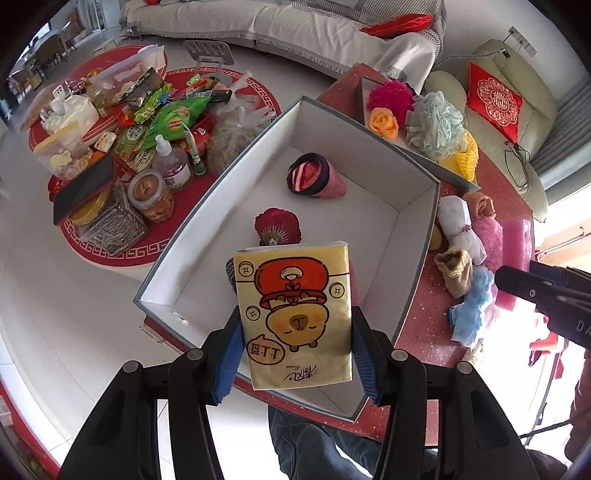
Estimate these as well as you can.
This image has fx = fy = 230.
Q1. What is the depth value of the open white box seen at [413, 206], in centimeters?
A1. 28.4cm

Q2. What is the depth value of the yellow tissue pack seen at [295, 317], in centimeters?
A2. 10.1cm

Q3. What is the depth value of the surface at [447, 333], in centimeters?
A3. 29.4cm

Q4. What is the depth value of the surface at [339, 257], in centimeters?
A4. 10.0cm

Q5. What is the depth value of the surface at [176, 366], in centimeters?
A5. 6.7cm

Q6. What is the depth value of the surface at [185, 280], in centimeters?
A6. 23.4cm

